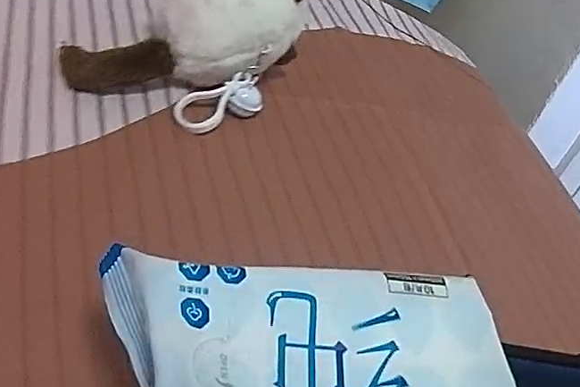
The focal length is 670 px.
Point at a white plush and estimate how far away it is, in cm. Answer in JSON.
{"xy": [227, 17], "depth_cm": 31.9}
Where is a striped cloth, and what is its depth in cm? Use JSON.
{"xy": [14, 110], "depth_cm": 29.7}
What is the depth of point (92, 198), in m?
0.279
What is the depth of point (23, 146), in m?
0.284
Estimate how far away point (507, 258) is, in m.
0.350
